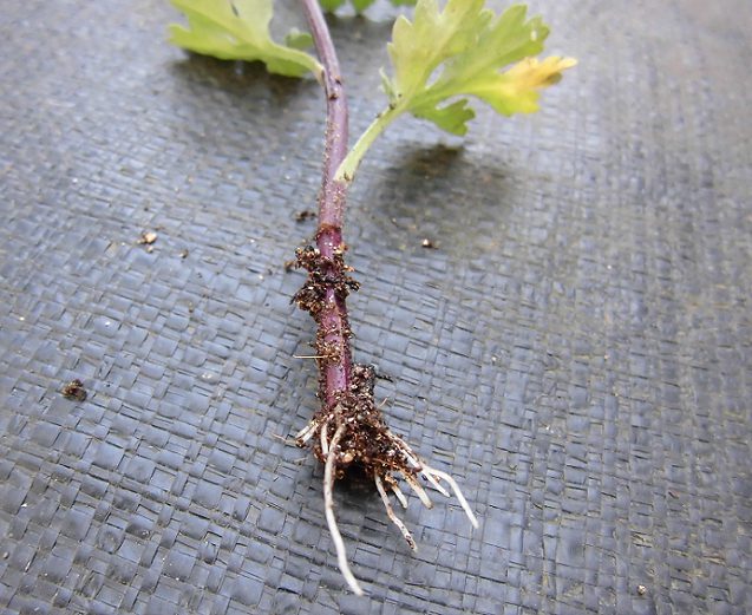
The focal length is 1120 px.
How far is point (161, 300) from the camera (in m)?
0.163
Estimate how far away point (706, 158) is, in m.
0.189
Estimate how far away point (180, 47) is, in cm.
19.7
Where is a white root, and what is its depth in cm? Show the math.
Location: (331, 512)
Edges: (337, 429), (354, 593)
Span in the image = sqrt((354 - 337)^2 + (593 - 429)^2) = 165 px
Real span: about 2.0 cm
Depth = focal length * real span / span in the image = 1120 * 2.0 / 165 = 13.6 cm
